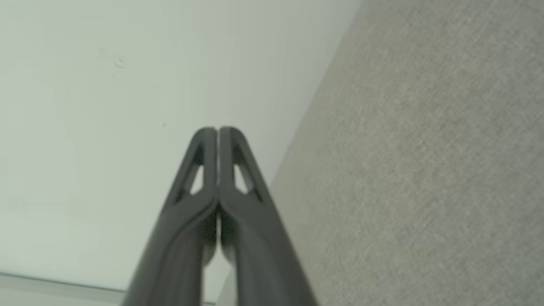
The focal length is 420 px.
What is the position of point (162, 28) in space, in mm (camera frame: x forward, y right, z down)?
(568, -155, -178)

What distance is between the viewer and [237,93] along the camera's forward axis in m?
0.645

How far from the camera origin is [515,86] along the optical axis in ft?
0.680

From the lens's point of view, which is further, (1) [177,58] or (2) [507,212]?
(1) [177,58]

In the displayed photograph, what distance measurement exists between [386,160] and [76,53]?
0.457m

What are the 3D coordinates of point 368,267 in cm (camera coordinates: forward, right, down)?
(29.2, 6.2, 7.5)

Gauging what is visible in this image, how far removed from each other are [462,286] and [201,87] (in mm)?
483

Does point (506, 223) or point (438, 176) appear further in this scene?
point (438, 176)

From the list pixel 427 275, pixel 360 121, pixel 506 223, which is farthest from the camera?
pixel 360 121

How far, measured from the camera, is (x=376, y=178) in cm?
30.5

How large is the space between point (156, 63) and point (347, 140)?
338 millimetres

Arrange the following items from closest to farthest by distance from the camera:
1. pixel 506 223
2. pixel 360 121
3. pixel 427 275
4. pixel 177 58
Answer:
pixel 506 223
pixel 427 275
pixel 360 121
pixel 177 58

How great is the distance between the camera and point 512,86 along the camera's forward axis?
8.19 inches

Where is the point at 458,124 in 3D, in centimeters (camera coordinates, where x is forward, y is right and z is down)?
(23.8, 9.9, -1.6)

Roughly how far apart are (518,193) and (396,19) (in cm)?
17.6

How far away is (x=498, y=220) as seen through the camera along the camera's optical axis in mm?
204

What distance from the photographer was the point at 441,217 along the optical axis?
9.32 inches

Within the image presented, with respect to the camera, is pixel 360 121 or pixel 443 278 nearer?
pixel 443 278

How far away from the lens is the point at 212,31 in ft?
1.910

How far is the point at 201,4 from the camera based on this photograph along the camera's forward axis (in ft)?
1.828

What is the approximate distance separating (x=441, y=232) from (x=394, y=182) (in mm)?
53

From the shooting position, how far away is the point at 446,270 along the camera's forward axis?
22.8cm

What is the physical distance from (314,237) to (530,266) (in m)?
0.209
